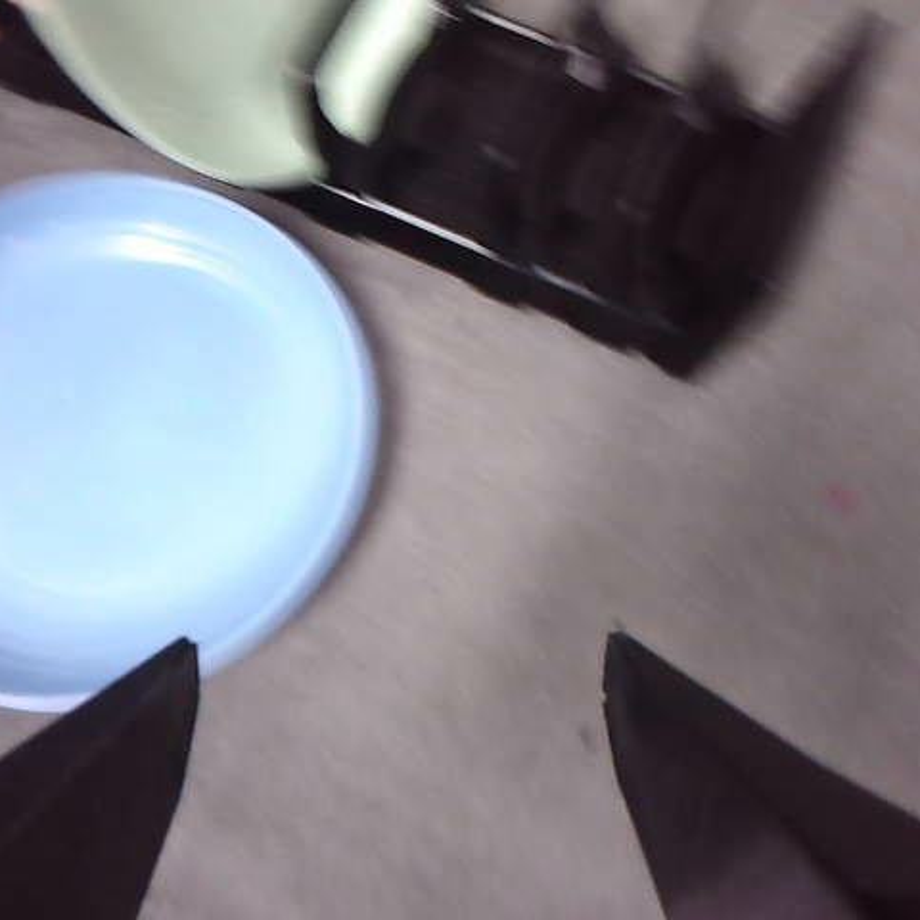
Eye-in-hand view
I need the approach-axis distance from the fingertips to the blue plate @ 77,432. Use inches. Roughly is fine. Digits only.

8

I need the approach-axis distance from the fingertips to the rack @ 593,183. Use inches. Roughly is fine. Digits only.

10

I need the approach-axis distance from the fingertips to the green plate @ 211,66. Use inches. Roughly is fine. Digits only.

10

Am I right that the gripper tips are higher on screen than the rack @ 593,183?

no

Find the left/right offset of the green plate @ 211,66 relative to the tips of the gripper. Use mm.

left by 69

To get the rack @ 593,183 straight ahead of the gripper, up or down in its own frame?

up

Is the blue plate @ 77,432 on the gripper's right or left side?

left

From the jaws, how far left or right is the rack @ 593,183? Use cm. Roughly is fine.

right by 8

